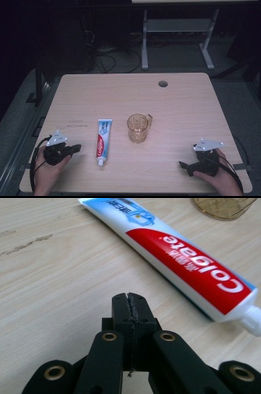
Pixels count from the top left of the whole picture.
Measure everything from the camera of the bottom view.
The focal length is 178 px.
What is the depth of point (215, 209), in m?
0.215
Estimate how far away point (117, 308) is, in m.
0.090
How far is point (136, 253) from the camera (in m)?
0.179
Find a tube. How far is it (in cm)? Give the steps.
Location: (183, 259)
Endpoints: (165, 278), (191, 242)
Apparent size = √((191 - 165)² + (278 - 242)²) = 44 px
Real size ≈ 3.7 cm
Distance = focal length · real size / apparent size = 178 · 3.7 / 44 = 15.0 cm
